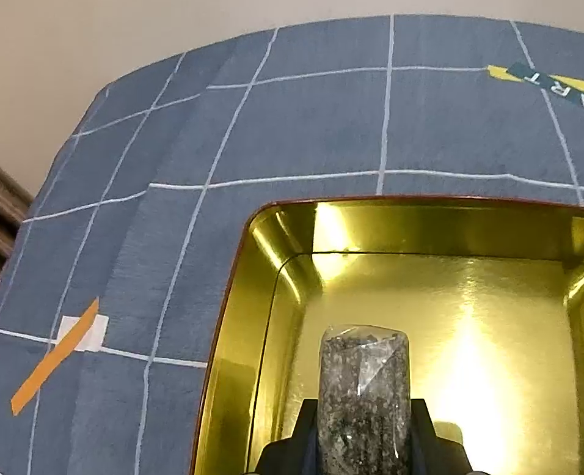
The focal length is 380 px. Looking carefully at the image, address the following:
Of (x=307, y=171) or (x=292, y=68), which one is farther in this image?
(x=292, y=68)

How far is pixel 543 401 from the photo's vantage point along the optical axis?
127 mm

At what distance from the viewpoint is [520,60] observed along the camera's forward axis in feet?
0.853

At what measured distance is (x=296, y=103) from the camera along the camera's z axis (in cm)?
29.2

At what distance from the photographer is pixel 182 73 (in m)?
0.399

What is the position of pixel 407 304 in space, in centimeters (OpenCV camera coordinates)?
(5.5, 3.1, 17.3)

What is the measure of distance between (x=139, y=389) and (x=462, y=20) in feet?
1.378

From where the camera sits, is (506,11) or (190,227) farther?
(506,11)

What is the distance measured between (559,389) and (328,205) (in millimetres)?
135

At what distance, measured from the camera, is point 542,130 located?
0.212 meters

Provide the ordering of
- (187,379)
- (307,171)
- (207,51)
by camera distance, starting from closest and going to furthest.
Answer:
(187,379)
(307,171)
(207,51)

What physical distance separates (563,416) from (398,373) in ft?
0.328

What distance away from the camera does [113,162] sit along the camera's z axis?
344 mm

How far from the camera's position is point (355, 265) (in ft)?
0.629

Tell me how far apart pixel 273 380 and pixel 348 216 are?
85mm

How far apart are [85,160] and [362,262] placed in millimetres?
342

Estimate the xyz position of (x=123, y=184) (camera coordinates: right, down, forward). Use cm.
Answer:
(-15.1, -5.3, 31.3)

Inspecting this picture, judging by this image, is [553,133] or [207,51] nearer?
[553,133]

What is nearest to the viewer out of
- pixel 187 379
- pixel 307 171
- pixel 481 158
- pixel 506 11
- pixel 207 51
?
pixel 187 379

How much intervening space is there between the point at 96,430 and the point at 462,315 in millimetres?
220

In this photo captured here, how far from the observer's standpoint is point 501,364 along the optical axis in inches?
5.63

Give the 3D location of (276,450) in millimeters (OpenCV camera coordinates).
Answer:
(-6, 53, 85)

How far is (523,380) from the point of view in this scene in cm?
13.6
